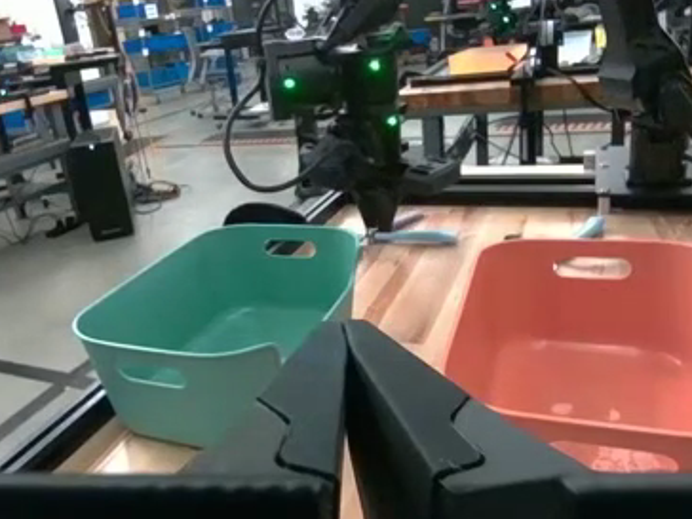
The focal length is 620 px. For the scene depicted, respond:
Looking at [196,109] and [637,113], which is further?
[196,109]

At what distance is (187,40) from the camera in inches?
212.54

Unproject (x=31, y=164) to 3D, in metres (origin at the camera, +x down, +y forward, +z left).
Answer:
(-0.538, 3.325, 1.784)

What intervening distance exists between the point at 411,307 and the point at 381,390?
462mm

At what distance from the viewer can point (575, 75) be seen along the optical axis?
1698 mm

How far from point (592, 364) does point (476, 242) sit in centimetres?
24.7

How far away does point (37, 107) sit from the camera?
10.975 feet

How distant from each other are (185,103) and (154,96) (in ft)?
0.980

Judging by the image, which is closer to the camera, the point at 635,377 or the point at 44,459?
the point at 44,459

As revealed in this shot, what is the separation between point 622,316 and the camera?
0.431 m

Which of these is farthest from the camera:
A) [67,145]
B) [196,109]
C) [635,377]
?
[196,109]

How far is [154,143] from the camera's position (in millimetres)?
5392

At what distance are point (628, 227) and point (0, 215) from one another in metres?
4.223

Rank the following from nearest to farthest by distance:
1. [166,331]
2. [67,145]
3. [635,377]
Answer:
[635,377] < [166,331] < [67,145]

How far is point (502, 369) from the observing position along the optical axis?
433 mm

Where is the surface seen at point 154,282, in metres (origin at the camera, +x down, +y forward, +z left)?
(0.017, 0.460, 0.146)

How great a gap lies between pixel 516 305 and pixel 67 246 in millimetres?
3406

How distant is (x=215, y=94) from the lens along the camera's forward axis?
5.780m

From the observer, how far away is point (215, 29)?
535.8cm

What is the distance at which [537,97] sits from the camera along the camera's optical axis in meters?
1.688

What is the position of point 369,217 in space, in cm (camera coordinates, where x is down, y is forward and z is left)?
(-4.6, 68.1, -2.4)

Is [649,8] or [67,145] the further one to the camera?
[67,145]

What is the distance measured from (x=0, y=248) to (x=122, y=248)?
0.842 m
